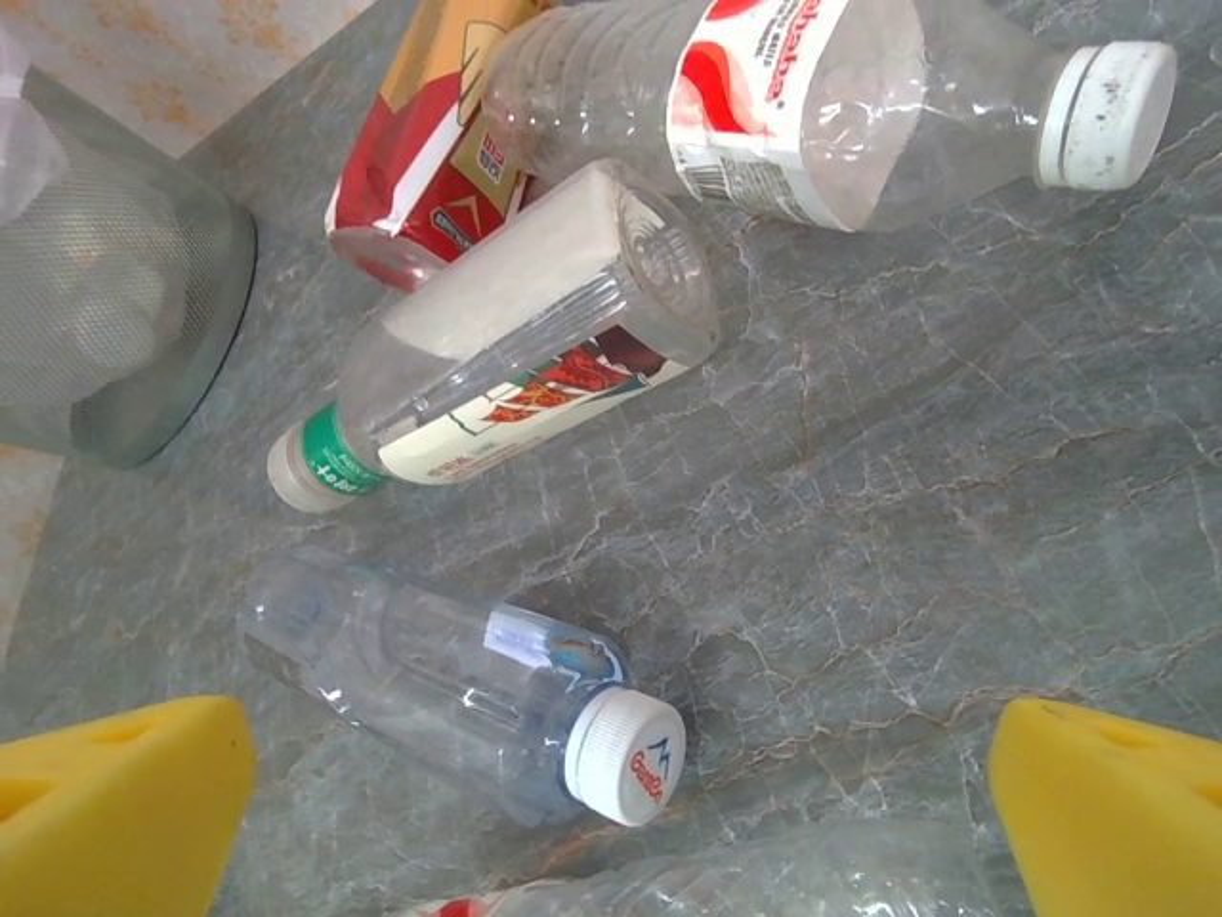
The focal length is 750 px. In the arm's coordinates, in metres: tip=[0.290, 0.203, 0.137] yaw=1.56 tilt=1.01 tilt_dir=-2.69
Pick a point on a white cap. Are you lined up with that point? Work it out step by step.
White cap: pixel (1110, 106)
Where the gripper would land if lowered straight down: (911, 750)
Error right in the image ≈ 0.076 m
Error up in the image ≈ 0.130 m
Image right, in the arm's axes = (cos(yaw), sin(yaw)) = (cos(1.56), sin(1.56)) = (0.011, 1.000)
Image up, in the arm's axes = (-sin(yaw), cos(yaw)) = (-1.000, 0.011)
Move = error right · image right + error up · image up = 0.076 · (0.011, 1.000) + 0.130 · (-1.000, 0.011) = (-0.129, 0.077) m
New position = tip + move = (0.290, 0.203) + (-0.129, 0.077) = (0.161, 0.280) m
Distance to move = √((-0.129)² + 0.077²) = 0.150 m
Lined up (within 0.02 m)? 0.150 ≥ 0.02, so no
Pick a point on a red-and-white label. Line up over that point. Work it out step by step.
Red-and-white label: pixel (749, 62)
Where the gripper would land if lowered straight down: (911, 750)
Error right in the image ≈ 0.002 m
Error up in the image ≈ 0.176 m
Image right, in the arm's axes = (cos(yaw), sin(yaw)) = (cos(1.56), sin(1.56)) = (0.011, 1.000)
Image up, in the arm's axes = (-sin(yaw), cos(yaw)) = (-1.000, 0.011)
Move = error right · image right + error up · image up = 0.002 · (0.011, 1.000) + 0.176 · (-1.000, 0.011) = (-0.176, 0.004) m
New position = tip + move = (0.290, 0.203) + (-0.176, 0.004) = (0.114, 0.207) m
Distance to move = √((-0.176)² + 0.004²) = 0.176 m
Lined up before moving (within 0.02 m)? 0.176 ≥ 0.02, so no
